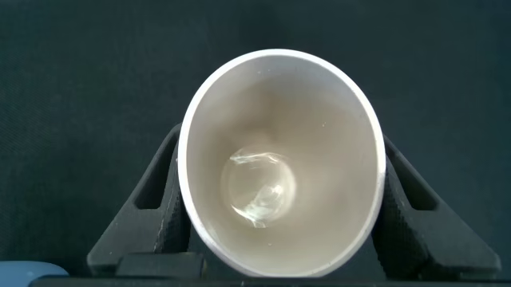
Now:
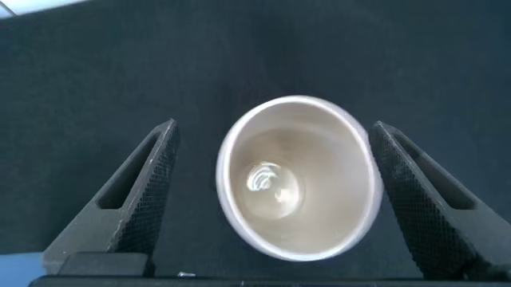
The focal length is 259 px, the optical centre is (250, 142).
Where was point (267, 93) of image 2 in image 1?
hidden
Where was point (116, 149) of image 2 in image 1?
[83, 145]
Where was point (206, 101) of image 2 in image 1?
[179, 93]
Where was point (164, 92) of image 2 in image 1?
[134, 84]
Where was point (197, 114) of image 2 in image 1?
[170, 107]
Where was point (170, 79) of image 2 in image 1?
[141, 70]
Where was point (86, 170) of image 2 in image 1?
[51, 168]
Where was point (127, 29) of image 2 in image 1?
[94, 19]
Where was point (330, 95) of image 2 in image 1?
hidden
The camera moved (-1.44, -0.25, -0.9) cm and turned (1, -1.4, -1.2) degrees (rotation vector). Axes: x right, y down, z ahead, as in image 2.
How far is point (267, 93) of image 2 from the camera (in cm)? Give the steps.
Same point in image 1: hidden, so can't triangulate
Depth by eye ~ 23.7 cm
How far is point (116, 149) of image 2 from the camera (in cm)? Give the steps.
Same point in image 1: (83, 145)
Lens distortion: small
Without the rotation = (83, 145) rotated by (-1, 1.4, 1.2) degrees = (92, 146)
Parallax in x = 92 - 116 = -24 px
Pixels from centre = 92 - 250 = -158 px
Depth = (focal length * move right - pixels from centre * move ahead) / parallax = (259 * (-1.44) - (-158) * (-0.9)) / (-24) = (-372.96 - 142.2) / (-24) = -515.16 / (-24) = 21.5 cm
